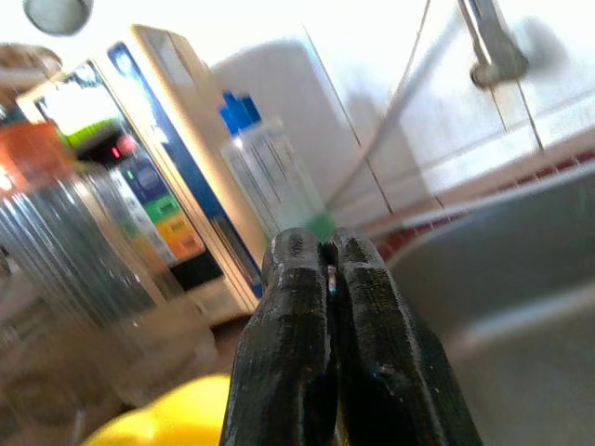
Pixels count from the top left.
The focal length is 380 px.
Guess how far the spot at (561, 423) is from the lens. The depth is 306 mm.
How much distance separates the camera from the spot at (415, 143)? The spot at (415, 143) sits about 457 mm away.
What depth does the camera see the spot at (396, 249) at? Estimated at 397 mm.
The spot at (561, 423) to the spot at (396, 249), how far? Somewhere around 199 mm.
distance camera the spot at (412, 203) It's about 477 mm away.
